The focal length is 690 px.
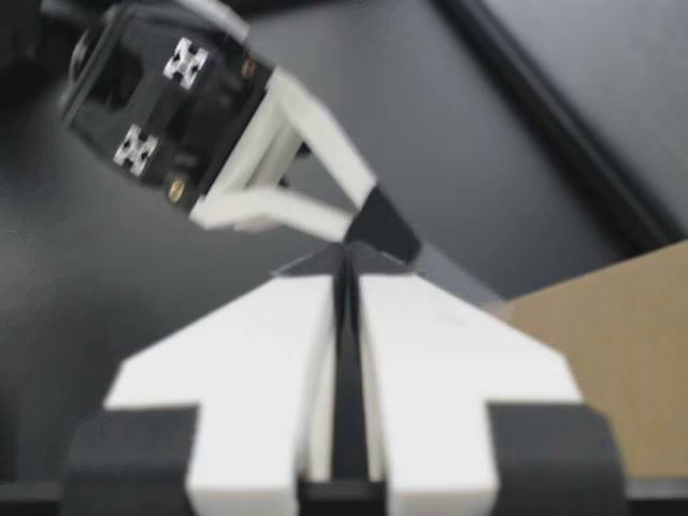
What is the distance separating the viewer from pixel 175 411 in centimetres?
6.1

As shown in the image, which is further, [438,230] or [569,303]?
[438,230]

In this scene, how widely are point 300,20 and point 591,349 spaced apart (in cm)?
43.4

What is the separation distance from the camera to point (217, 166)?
0.894ft

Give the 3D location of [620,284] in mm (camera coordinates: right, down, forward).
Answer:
(115, 7, 282)

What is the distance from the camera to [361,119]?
1.702ft

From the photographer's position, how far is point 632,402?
256mm

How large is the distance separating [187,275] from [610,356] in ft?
0.882

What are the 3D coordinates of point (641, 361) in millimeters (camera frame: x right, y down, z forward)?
(116, 36, 264)

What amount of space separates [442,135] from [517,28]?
0.413 ft

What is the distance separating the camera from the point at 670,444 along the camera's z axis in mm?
248

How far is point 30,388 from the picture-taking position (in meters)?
0.389

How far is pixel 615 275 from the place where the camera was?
0.284 m

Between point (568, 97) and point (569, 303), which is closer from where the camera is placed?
point (569, 303)

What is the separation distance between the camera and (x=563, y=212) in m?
0.471

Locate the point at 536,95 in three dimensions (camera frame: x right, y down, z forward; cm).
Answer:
(14.6, -12.9, 50.9)

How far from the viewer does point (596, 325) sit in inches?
10.72

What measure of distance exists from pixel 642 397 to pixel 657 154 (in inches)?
9.98

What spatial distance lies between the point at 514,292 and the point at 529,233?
0.160ft

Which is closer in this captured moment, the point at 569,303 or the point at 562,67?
the point at 569,303

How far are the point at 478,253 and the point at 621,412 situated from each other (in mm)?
214
